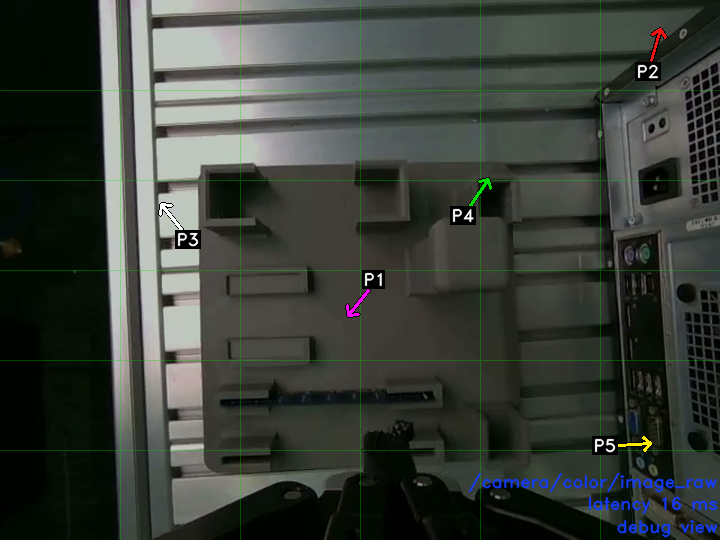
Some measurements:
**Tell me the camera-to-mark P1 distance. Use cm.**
about 30.5 centimetres

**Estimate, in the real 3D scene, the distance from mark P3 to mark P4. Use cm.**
about 22.2 centimetres

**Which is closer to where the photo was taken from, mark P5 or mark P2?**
mark P5

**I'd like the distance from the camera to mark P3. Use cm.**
about 31.1 centimetres

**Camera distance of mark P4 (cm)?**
about 27.3 centimetres

